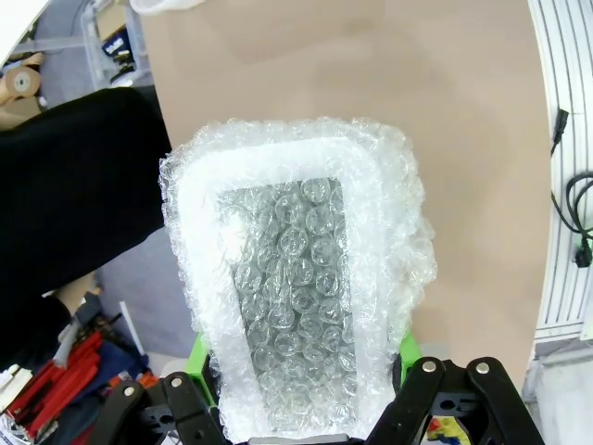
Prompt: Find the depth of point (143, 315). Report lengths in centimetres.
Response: 246 cm

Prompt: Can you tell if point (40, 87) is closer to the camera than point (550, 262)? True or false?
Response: False

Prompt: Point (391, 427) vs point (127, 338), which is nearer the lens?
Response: Point (391, 427)

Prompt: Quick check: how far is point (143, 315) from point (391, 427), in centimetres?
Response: 279 cm

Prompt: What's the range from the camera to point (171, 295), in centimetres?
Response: 219 cm

